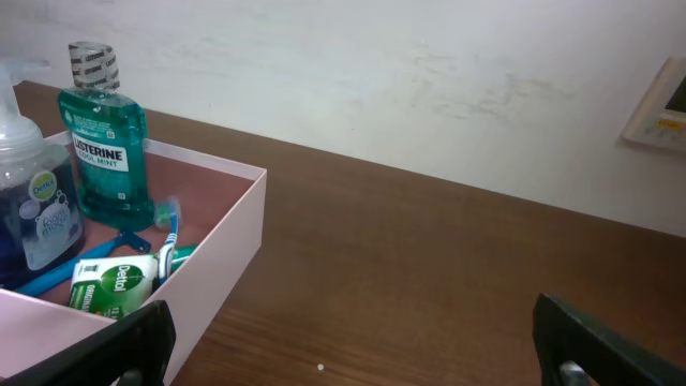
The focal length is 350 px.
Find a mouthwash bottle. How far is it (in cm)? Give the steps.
Position in the image: (103, 117)
Endpoints: (86, 42), (128, 229)
Apparent size = √((128 - 86)² + (229 - 42)²) = 192 px
Actual size ≈ 17.5 cm
Depth = focal length · actual size / apparent size = 350 · 17.5 / 192 = 31.9 cm
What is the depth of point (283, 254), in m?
0.374
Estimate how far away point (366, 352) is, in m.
0.287
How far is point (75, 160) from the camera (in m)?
0.338
